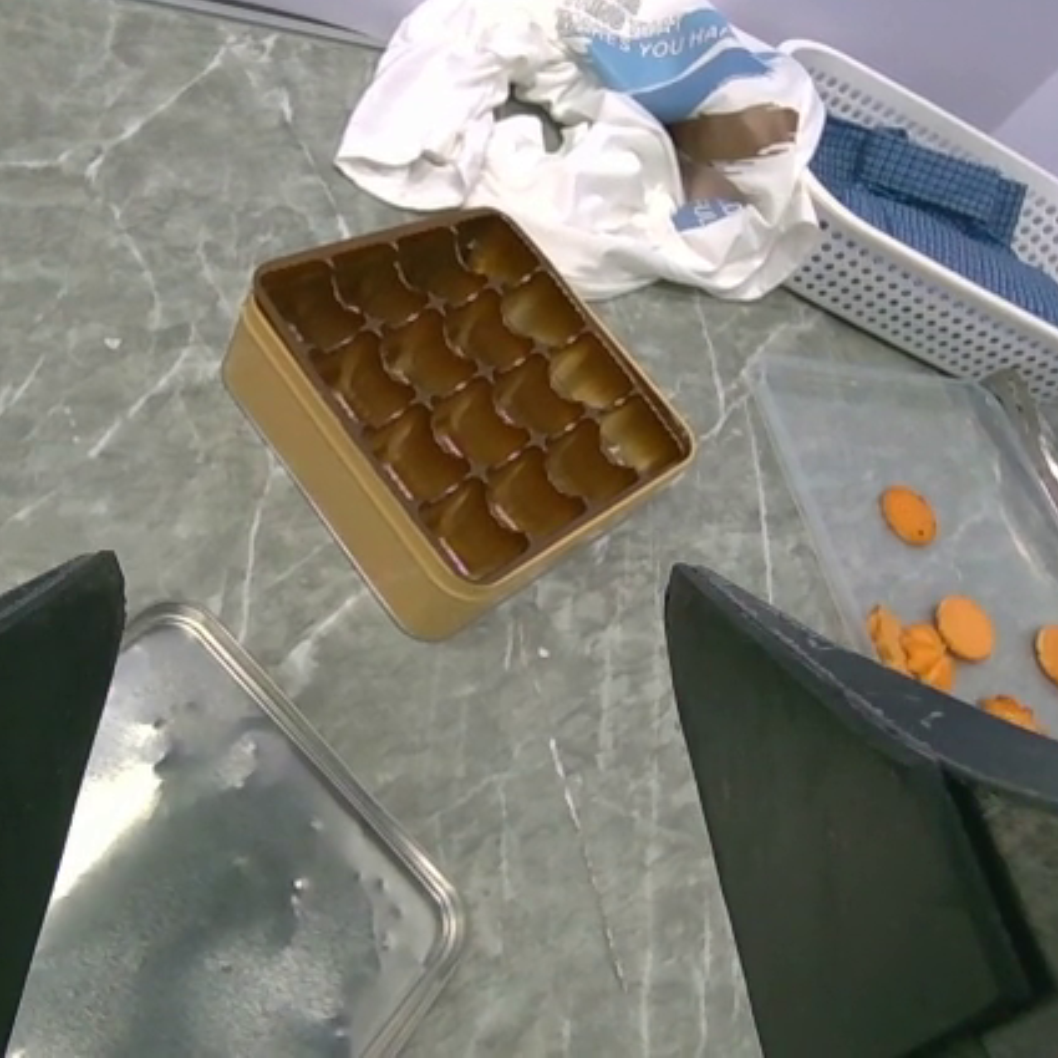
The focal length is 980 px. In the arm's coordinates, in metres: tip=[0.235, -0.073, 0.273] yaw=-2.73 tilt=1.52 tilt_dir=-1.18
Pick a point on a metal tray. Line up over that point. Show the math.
Metal tray: at (242, 909)
Spot straight below the gripper: (131, 917)
Gap right in the picture ≈ 0.039 m
Gap up in the picture ≈ 0.006 m
Picture right, in the arm's axes = (cos(yaw), sin(yaw)) = (cos(-2.73), sin(-2.73)) = (-0.916, -0.400)
Picture up, in the arm's axes = (-sin(yaw), cos(yaw)) = (0.400, -0.916)
Move = gap right × picture right + gap up × picture up = 0.039 × (-0.916, -0.400) + 0.006 × (0.400, -0.916) = (-0.033, -0.021) m
Goal = tip + move = (0.235, -0.073) + (-0.033, -0.021) = (0.202, -0.094) m
Length of the move = √((-0.033)² + (-0.021)²) = 0.039 m
Lined up already (within 0.02 m)? 0.039 ≥ 0.02, so no
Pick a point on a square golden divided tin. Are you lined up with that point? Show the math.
Square golden divided tin: at (451, 409)
Spot straight below the gripper: (131, 917)
Gap right in the picture ≈ 0.101 m
Gap up in the picture ≈ 0.230 m
Picture right, in the arm's axes = (cos(yaw), sin(yaw)) = (cos(-2.73), sin(-2.73)) = (-0.916, -0.400)
Picture up, in the arm's axes = (-sin(yaw), cos(yaw)) = (0.400, -0.916)
Move = gap right × picture right + gap up × picture up = 0.101 × (-0.916, -0.400) + 0.230 × (0.400, -0.916) = (-0.001, -0.251) m
Goal = tip + move = (0.235, -0.073) + (-0.001, -0.251) = (0.234, -0.324) m
Length of the move = √((-0.001)² + (-0.251)²) = 0.251 m
Lined up (within 0.02 m)? 0.251 ≥ 0.02, so no
